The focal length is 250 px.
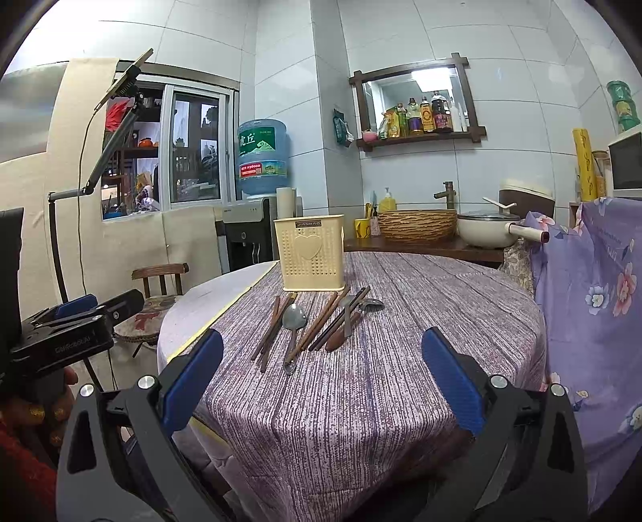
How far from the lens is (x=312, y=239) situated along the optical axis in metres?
0.491

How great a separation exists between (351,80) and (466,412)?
67.71 inches

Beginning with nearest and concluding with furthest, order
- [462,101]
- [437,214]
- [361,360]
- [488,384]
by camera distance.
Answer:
1. [488,384]
2. [361,360]
3. [437,214]
4. [462,101]

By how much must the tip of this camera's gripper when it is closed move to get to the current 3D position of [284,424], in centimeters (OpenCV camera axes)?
(-3.2, 10.0, 4.2)

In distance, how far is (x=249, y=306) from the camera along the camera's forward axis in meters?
0.446

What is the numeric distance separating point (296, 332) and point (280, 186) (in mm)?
983

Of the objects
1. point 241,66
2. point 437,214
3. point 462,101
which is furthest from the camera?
point 241,66

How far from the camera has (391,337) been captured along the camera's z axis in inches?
11.95

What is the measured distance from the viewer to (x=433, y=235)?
0.932 meters

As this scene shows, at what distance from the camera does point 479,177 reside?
1059 millimetres

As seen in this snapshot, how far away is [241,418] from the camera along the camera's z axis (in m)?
0.179

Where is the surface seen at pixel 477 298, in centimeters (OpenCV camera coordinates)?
(28.3, 7.1, 38.3)

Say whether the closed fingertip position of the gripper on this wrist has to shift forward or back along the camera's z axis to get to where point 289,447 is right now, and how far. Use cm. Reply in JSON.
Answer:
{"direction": "forward", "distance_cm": 3.6}

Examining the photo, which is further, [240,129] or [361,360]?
[240,129]

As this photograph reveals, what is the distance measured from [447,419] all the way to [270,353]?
0.215m

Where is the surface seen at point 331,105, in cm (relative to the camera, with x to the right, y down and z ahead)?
(5.0, -83.1, 115.2)

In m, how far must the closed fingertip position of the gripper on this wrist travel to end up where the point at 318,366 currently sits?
0.150

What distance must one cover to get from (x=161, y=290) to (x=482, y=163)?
5.499ft

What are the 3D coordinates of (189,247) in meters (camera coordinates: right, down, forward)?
(-0.642, -0.058, 1.079)

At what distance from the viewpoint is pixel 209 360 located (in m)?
0.093

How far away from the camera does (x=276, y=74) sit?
3.837 feet

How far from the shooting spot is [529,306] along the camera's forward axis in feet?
0.999

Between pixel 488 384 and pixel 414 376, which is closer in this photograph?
pixel 488 384

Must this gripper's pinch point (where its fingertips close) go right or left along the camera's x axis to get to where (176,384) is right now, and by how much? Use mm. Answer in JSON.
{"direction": "left", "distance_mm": 52}

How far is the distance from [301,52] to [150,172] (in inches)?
41.82

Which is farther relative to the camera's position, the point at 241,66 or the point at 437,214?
the point at 241,66

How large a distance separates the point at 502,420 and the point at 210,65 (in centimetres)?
167.3
